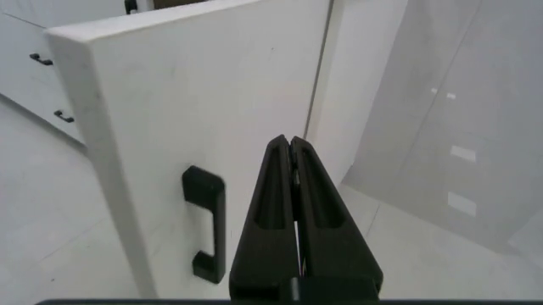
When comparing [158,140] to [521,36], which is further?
[521,36]

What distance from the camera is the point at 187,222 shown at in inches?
6.86

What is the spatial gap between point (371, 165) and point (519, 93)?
1.613 feet

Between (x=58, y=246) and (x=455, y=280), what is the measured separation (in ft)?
3.96

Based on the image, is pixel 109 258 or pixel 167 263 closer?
pixel 167 263

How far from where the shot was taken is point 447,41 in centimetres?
76.8

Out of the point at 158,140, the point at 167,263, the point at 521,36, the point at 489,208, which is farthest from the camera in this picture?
the point at 489,208

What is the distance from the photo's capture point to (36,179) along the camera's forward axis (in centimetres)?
107.3

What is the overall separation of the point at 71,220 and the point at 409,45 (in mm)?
1223

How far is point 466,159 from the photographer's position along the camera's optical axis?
2.888ft

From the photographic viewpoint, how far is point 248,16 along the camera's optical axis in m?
0.17

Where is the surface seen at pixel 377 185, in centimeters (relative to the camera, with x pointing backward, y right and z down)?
(-111.2, 42.7, 12.7)

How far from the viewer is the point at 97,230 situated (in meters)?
0.89

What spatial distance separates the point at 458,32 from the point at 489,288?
0.74 m

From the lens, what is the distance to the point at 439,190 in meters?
0.97

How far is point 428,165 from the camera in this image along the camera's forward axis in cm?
95.9

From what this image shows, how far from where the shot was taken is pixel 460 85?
80.5 cm

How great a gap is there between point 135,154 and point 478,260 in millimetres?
1087

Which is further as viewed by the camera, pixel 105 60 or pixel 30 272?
pixel 30 272

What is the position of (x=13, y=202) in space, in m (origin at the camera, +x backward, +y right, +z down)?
(-0.975, -0.927, 0.169)

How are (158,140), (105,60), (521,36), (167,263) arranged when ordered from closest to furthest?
(105,60)
(158,140)
(167,263)
(521,36)

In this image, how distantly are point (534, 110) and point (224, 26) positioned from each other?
37.33 inches

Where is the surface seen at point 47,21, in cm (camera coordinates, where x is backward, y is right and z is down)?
(-90.1, -74.8, -44.8)
